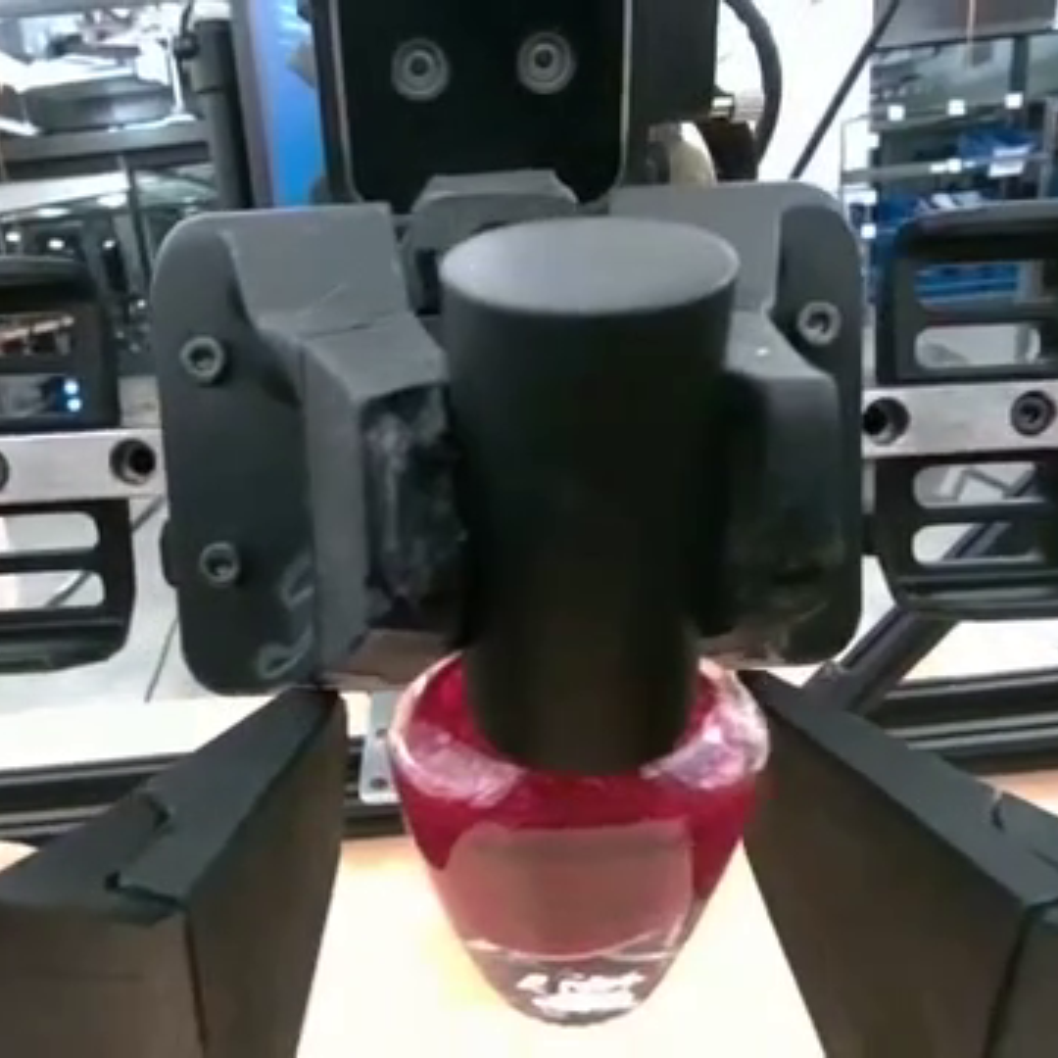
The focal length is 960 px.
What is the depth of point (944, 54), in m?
4.65
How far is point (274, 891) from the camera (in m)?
0.07
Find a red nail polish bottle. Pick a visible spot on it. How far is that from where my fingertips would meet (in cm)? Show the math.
Where the fingertips would meet: pixel (534, 706), depth: about 11.0 cm
Red nail polish bottle: pixel (577, 839), depth: about 6.2 cm
Ahead = object depth - fingertip depth = 6.2 - 11.0 = -4.8 cm
Right of the fingertips: about -0.1 cm
Down from the fingertips: about 0.1 cm
Straight-line distance = sqrt(ahead^2 + right^2 + down^2) = sqrt((-4.8)^2 + (-0.1)^2 + 0.1^2) = 4.8 cm
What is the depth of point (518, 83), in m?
0.14
